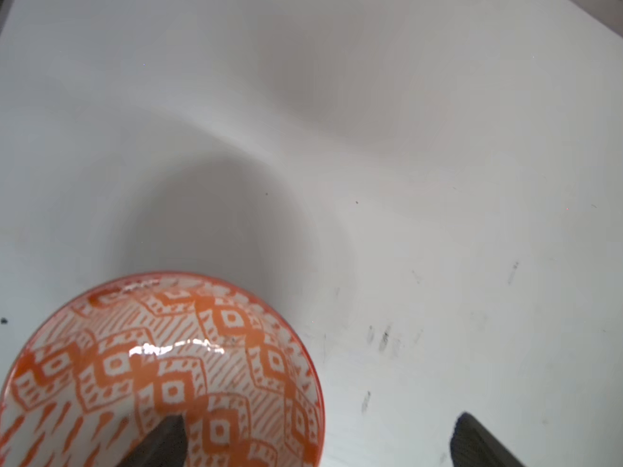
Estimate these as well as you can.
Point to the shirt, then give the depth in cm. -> not in frame
